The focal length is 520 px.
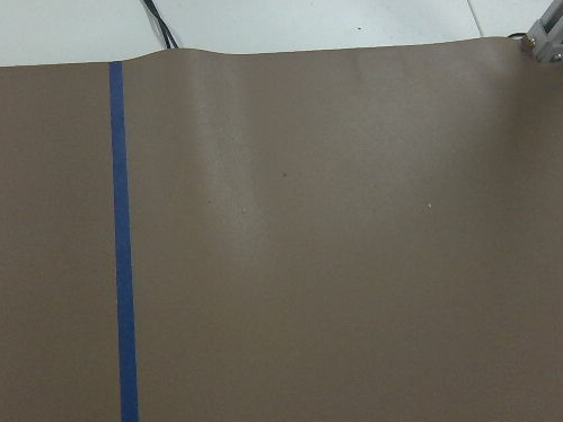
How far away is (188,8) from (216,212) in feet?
1.03

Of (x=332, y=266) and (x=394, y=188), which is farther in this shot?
(x=394, y=188)

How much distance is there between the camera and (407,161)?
0.41 metres

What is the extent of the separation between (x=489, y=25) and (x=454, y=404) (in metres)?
0.47

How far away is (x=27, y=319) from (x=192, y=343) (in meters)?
0.10

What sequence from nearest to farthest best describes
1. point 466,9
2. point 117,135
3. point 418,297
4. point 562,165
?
point 418,297 < point 117,135 < point 562,165 < point 466,9

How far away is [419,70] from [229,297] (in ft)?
0.84

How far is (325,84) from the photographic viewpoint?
436 mm

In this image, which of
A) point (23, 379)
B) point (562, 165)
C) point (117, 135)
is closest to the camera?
point (23, 379)

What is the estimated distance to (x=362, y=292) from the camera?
1.213 feet

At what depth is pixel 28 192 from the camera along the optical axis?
376 mm

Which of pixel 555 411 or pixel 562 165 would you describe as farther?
pixel 562 165

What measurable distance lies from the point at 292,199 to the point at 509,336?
0.18 metres

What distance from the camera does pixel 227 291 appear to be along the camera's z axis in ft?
1.19

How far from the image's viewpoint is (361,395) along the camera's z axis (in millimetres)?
343

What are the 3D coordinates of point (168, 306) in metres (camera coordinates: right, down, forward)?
(-0.075, 0.063, 0.354)

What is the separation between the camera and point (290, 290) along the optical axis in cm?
36.6

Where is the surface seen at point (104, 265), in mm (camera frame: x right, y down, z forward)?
(-120, 37, 361)

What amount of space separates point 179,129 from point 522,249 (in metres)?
0.28

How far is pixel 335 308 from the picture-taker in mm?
363

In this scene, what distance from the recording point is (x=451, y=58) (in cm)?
45.8

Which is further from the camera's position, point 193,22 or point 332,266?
point 193,22

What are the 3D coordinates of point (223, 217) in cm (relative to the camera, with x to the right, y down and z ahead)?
(-4.2, 0.4, 38.2)
